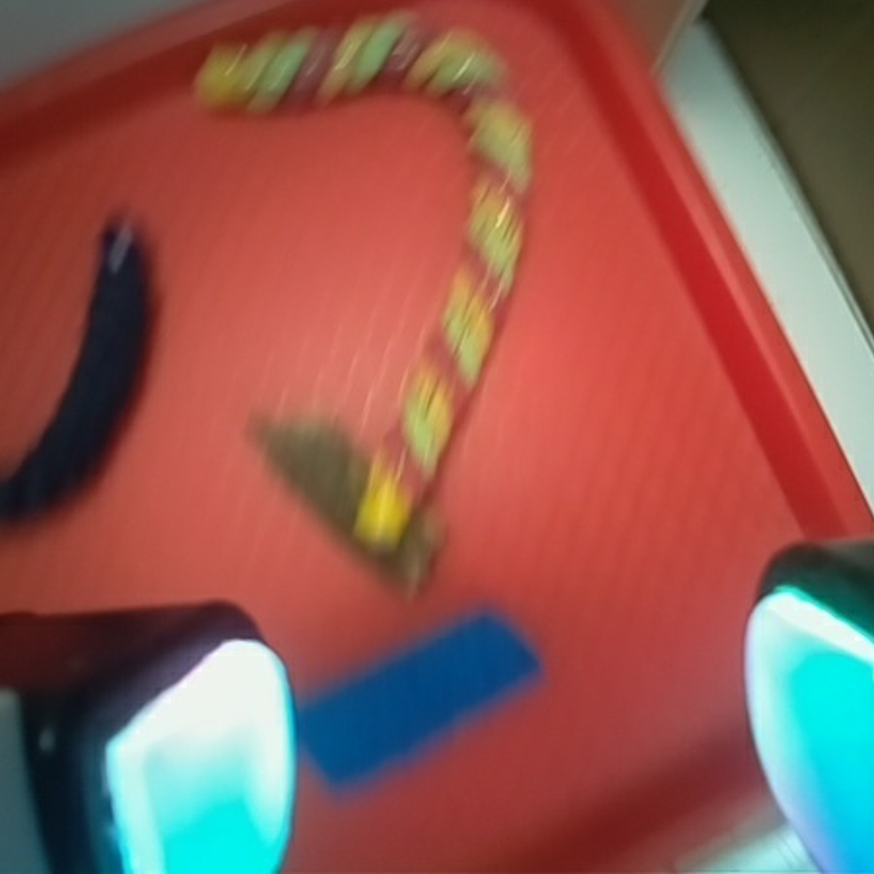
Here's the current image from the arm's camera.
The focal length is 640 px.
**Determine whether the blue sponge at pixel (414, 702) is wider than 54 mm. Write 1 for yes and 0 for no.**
0

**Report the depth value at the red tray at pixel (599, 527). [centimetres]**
21.1 cm

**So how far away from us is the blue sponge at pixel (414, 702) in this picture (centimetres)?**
19.6 cm

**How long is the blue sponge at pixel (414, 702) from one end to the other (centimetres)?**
7.5 cm

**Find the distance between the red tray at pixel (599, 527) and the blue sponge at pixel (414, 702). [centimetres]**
8.0 cm

